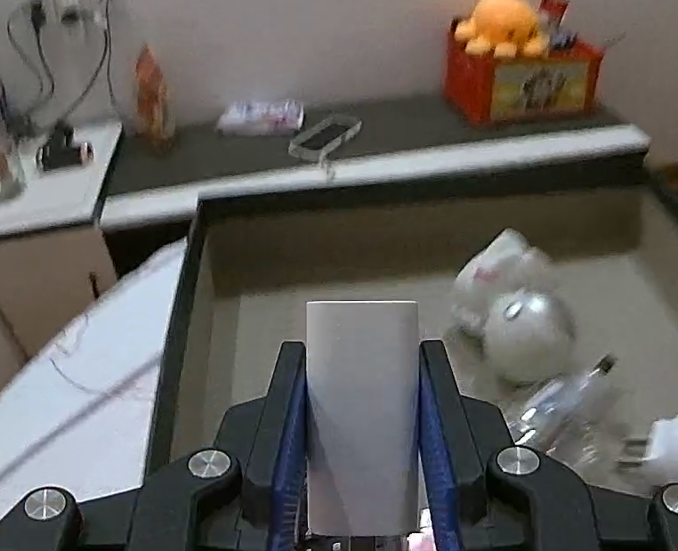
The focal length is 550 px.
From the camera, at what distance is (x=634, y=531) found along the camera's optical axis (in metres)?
0.06

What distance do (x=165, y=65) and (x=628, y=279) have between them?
1095 millimetres

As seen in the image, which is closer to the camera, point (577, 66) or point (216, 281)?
point (216, 281)

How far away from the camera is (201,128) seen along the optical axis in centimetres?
118.0

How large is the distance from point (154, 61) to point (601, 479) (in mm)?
1105

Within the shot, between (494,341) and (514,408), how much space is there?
0.04m

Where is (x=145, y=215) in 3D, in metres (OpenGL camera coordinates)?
(-0.347, 0.101, -0.936)

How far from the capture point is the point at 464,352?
0.27m

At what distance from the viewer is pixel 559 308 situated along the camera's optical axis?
236 millimetres

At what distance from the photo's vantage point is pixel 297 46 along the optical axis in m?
1.15

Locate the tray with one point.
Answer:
[178,336]

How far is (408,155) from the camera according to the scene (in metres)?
1.03

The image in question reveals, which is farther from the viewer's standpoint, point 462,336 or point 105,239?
point 105,239

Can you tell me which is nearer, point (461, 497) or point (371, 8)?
point (461, 497)

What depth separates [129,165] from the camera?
3.543ft

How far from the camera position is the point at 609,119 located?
3.655ft

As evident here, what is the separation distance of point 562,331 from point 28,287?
1022mm

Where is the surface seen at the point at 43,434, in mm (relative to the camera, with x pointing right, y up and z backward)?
(-150, -84, -243)
